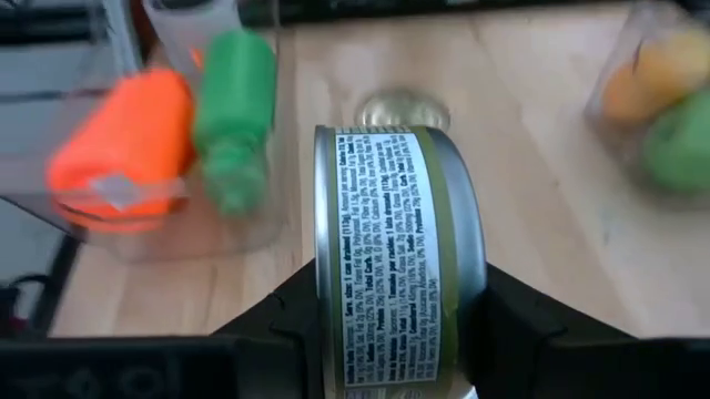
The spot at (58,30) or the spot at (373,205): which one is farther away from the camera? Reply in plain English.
the spot at (58,30)
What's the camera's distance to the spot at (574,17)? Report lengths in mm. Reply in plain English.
That's 470 millimeters.
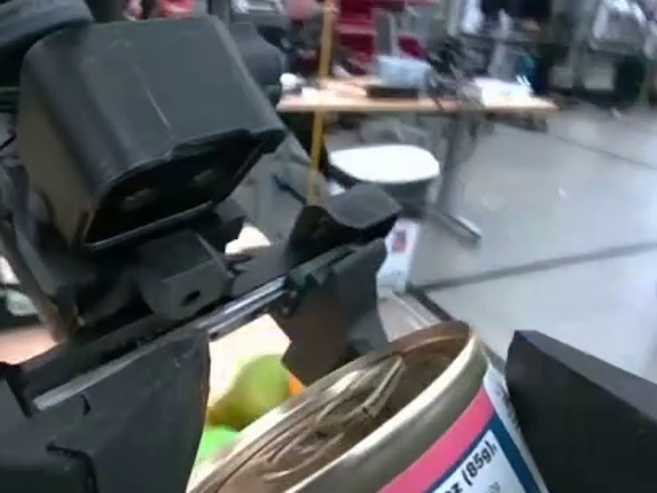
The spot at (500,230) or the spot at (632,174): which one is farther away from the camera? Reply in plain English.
the spot at (632,174)
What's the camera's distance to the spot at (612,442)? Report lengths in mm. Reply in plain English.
That's 74 millimeters.
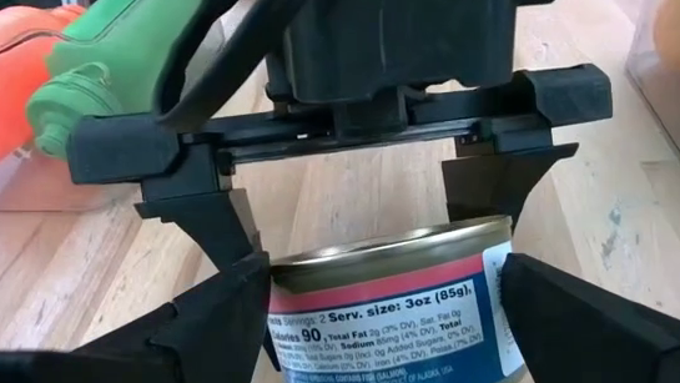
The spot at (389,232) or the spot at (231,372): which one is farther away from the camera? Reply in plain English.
the spot at (389,232)
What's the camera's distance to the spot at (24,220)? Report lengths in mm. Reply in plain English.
That's 254 millimeters.
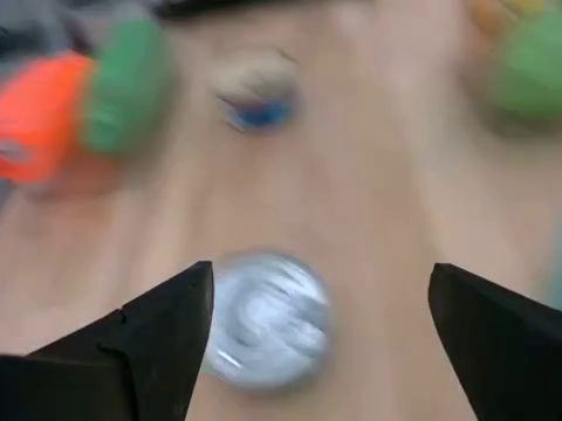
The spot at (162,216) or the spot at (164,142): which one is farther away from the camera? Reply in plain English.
the spot at (164,142)
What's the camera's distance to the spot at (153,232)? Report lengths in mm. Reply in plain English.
That's 323 millimeters.
